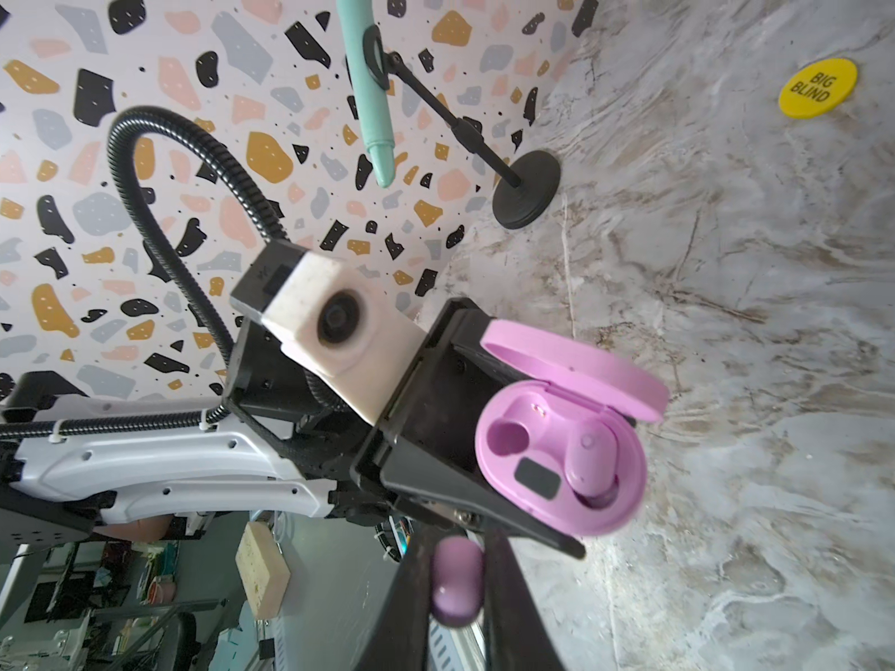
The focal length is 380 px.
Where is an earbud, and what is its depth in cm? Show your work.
Pixel: (591, 439)
Endpoints: (565, 456), (616, 461)
Size in the image = sqrt((616 - 565)^2 + (461 - 456)^2) = 51 px
Physical size: about 1.5 cm
Distance from the camera = focal length * physical size / size in the image = 380 * 1.5 / 51 = 11.2 cm
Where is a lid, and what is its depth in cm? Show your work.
Pixel: (557, 359)
Endpoints: (486, 330), (666, 404)
Size in the image = sqrt((666 - 486)^2 + (404 - 330)^2) = 195 px
Physical size: about 5.4 cm
Distance from the camera = focal length * physical size / size in the image = 380 * 5.4 / 195 = 10.5 cm
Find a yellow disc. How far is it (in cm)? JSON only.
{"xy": [822, 85], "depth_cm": 32.6}
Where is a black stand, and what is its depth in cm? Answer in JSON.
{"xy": [528, 183], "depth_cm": 55.1}
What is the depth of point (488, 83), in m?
0.62
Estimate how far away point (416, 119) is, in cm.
60.3
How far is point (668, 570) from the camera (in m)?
0.30
